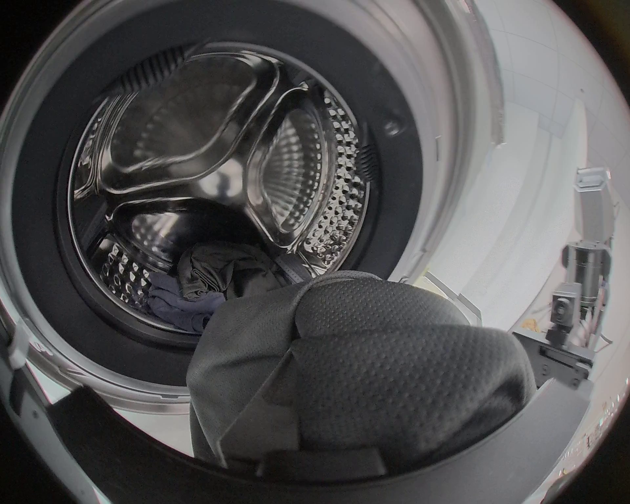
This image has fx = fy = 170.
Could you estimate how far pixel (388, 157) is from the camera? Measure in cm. approx. 11.7 centimetres
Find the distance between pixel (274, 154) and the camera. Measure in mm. approx. 300 millimetres
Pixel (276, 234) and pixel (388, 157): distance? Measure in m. approx. 0.339 metres
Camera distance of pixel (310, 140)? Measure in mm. approx. 330 millimetres
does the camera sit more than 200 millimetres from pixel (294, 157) yes
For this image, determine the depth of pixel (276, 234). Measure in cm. approx. 41.8 centimetres
